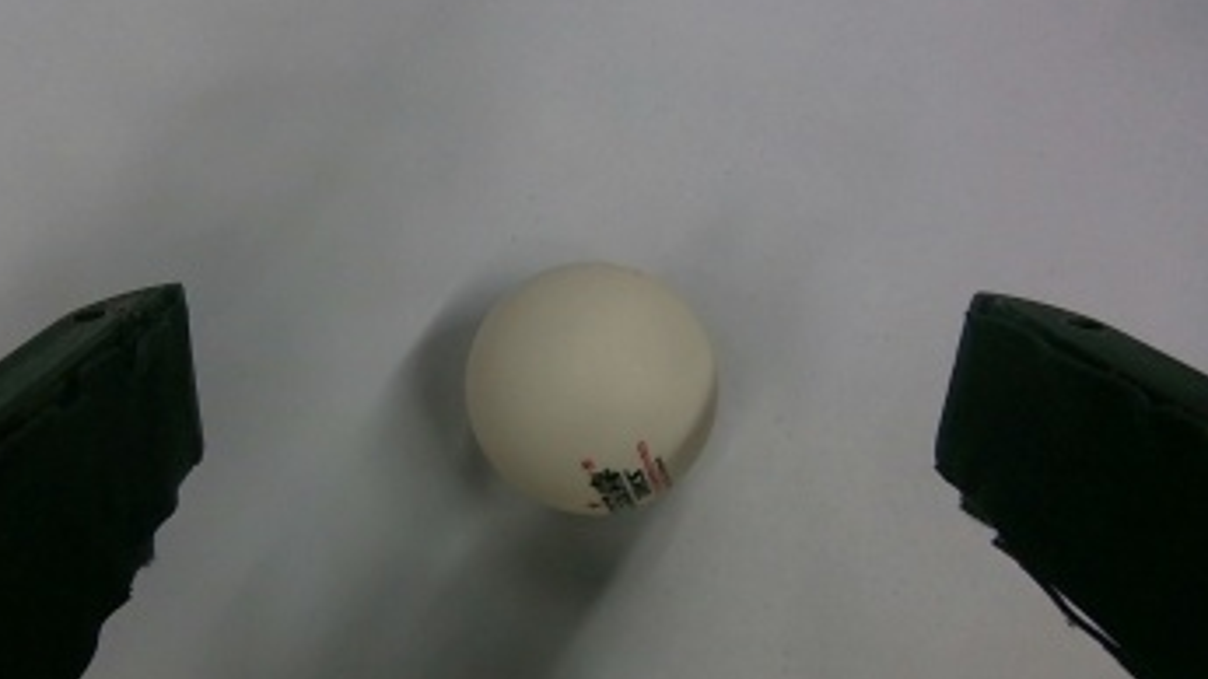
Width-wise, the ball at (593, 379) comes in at 1.5 in.
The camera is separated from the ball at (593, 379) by 4.2 in.
